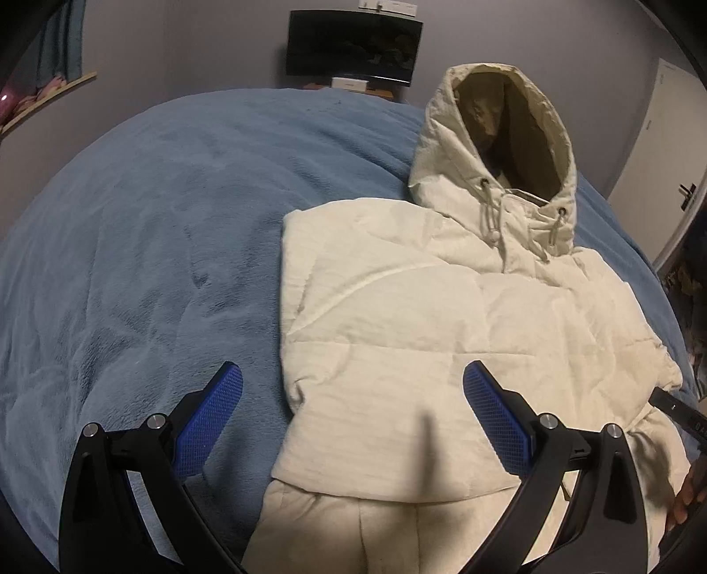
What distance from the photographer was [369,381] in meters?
0.146

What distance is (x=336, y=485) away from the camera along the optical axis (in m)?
0.114

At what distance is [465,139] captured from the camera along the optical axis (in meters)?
0.285

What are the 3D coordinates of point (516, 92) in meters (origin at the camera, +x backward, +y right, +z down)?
(-0.281, 0.256, -0.309)

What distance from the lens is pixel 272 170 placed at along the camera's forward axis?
13.41 inches

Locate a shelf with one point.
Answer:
(76, 84)

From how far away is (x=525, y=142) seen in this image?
0.327m

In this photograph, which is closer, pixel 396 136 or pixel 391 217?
pixel 391 217

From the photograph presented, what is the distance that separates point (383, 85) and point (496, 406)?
1.666m

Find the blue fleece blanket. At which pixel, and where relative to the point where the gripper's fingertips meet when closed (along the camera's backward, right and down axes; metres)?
(155, 247), offset (-0.106, -0.217, -0.080)

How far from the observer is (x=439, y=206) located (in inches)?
11.77

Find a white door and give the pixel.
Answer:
[659,150]

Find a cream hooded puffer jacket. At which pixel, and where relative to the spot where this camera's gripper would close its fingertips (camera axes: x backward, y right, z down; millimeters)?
(420,336), offset (-34, 42, -5)

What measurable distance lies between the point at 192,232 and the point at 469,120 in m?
0.412

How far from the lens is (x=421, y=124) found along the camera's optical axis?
56.3cm

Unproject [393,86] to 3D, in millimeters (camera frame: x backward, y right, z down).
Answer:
(-1225, 228, -1168)

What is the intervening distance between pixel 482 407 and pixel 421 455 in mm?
57

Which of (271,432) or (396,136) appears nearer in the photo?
(271,432)

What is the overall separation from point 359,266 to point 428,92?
1.601 meters

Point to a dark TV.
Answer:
[354,47]

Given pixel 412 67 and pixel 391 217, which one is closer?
pixel 391 217

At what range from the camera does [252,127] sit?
17.60 inches
